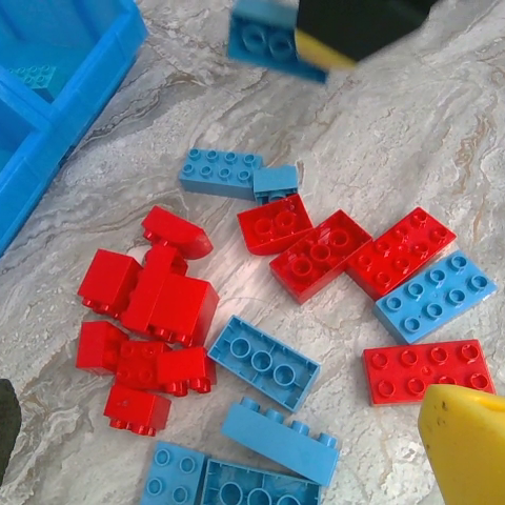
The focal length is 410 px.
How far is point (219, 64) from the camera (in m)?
0.416
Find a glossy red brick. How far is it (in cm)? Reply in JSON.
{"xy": [400, 372], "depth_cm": 23.9}
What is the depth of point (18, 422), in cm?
9.6
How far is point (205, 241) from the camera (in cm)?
30.8
